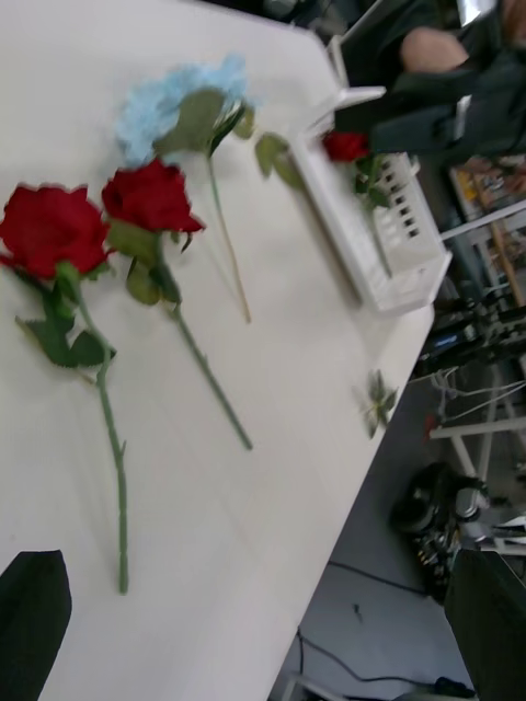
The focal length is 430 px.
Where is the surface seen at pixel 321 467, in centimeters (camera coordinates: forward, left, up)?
(57.8, -8.2, -15.7)

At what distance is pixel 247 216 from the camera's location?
58.6 cm

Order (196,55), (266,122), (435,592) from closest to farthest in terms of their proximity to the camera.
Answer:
(196,55), (266,122), (435,592)

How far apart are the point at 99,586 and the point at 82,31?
53.0 cm

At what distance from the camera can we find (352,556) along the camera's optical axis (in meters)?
1.866

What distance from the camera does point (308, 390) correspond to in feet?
1.955

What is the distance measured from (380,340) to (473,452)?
3022mm

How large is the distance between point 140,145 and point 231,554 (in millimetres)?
413

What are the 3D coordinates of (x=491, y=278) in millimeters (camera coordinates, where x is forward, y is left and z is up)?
(4736, -2560, 801)

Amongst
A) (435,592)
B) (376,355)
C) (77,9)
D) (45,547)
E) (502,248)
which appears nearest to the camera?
(45,547)

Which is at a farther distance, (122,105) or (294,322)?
(294,322)

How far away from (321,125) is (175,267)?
1.426ft

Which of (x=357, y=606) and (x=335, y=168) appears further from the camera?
(x=357, y=606)

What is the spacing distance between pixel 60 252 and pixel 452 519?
2516 millimetres

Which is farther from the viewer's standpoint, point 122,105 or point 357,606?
point 357,606

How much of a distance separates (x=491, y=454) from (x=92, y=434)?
421.3 cm

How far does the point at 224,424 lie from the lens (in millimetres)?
460

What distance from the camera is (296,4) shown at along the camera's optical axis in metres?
1.971

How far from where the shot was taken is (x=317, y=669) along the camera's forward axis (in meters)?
1.530

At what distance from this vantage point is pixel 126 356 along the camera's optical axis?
389 mm

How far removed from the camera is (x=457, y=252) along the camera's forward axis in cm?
443.5

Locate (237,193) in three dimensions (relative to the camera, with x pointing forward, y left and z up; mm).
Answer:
(581, 32, 214)

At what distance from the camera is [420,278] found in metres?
0.848
